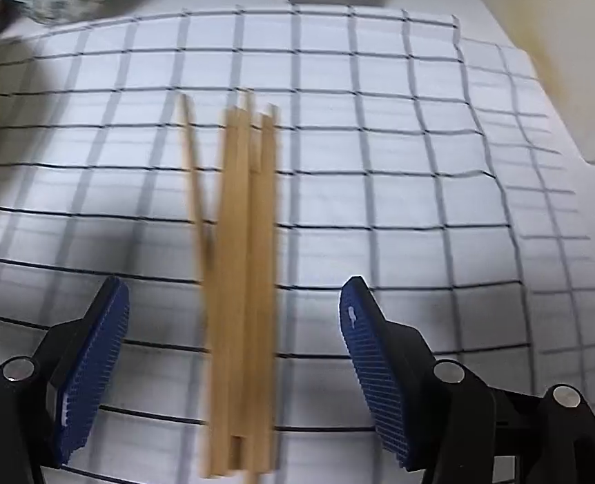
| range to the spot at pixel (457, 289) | 23.8 centimeters |
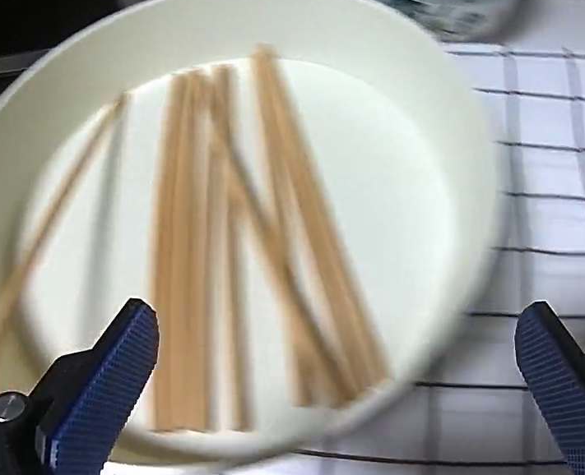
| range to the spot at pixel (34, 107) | 29.2 centimeters |
